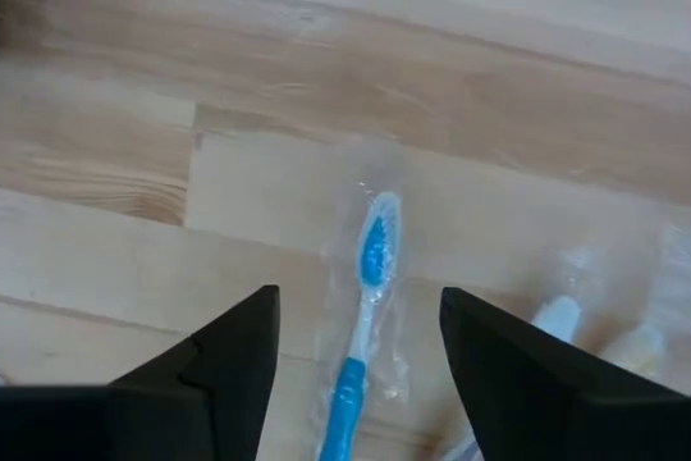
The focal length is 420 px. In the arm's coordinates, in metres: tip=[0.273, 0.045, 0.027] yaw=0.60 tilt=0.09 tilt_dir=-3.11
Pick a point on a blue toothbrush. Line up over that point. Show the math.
Blue toothbrush: at (379, 241)
Going straight down, the gripper lands at: (360, 251)
Offset right in the image ≈ 0.006 m
Offset up in the image ≈ 0.004 m
Image right, in the arm's axes = (cos(yaw), sin(yaw)) = (cos(0.60), sin(0.60)) = (0.825, 0.565)
Image up, in the arm's axes = (-sin(yaw), cos(yaw)) = (-0.565, 0.825)
Move = offset right × image right + offset up × image up = 0.006 × (0.825, 0.565) + 0.004 × (-0.565, 0.825) = (0.003, 0.007) m
New position = tip + move = (0.273, 0.045) + (0.003, 0.007) = (0.276, 0.052) m
Length of the move = √(0.003² + 0.007²) = 0.008 m
Lined up already (within 0.02 m)? 0.008 < 0.02, so yes
